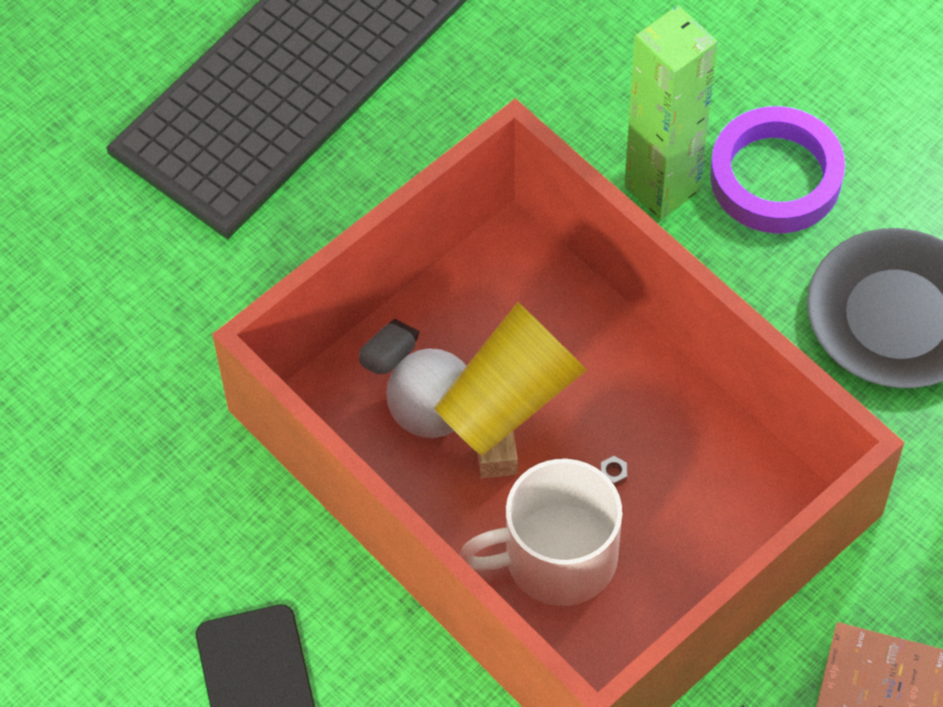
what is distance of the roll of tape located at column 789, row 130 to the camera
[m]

2.05 meters

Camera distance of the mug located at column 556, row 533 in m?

1.89 meters

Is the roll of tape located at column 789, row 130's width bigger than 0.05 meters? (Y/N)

Y

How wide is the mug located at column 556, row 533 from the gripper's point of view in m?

0.10 meters

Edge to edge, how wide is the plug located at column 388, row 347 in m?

0.03 meters

